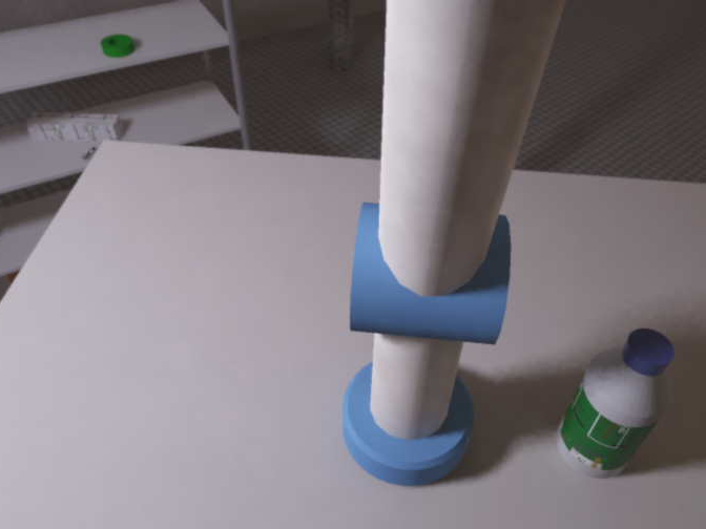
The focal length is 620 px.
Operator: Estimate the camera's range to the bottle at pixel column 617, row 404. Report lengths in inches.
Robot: 16.2 in, roughly.
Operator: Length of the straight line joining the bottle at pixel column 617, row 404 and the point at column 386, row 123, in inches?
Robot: It comes to 10.7 in.
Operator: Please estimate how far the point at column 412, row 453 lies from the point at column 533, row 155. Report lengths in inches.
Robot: Close to 71.0 in.
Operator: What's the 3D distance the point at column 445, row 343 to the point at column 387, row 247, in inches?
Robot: Roughly 3.5 in.
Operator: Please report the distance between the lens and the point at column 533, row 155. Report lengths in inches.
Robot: Its depth is about 82.1 in.
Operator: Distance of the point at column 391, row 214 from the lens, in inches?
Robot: Its depth is about 11.7 in.
